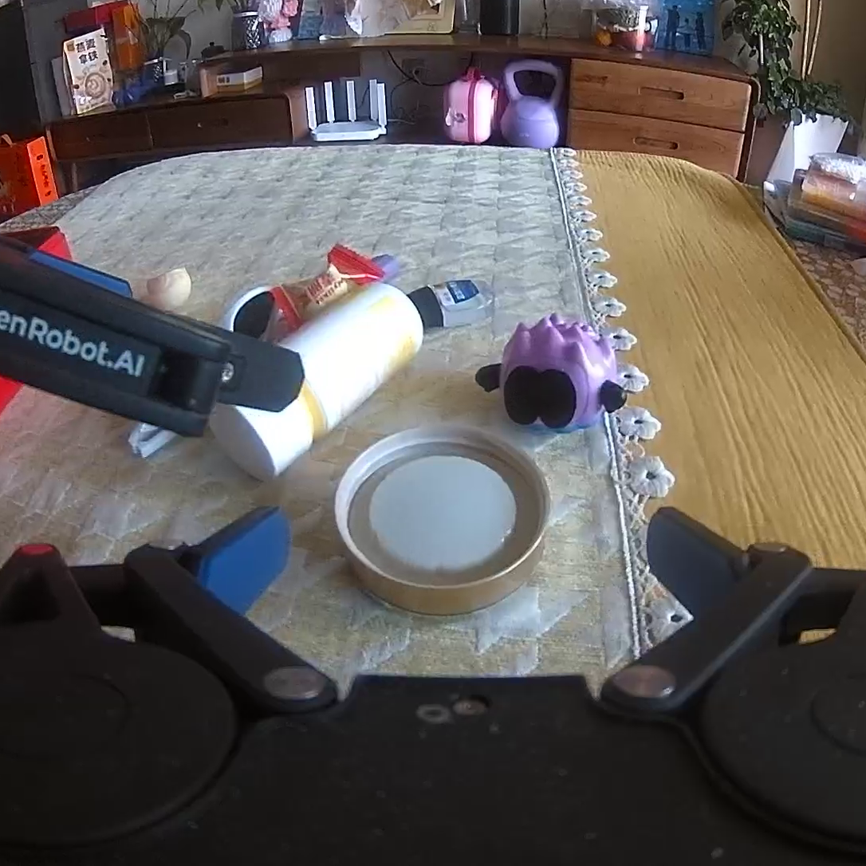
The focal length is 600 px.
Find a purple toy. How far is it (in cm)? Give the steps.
Position in the image: (556, 374)
Endpoints: (512, 420), (602, 336)
Span in pixels = sqrt((602 - 512)**2 + (420 - 336)**2) = 123 px
Actual span ~ 5.4 cm
Depth = focal length * actual span / span in pixels = 600 * 5.4 / 123 = 26.3 cm
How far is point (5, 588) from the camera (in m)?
0.06
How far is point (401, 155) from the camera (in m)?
0.59
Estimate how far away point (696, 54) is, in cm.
155.6
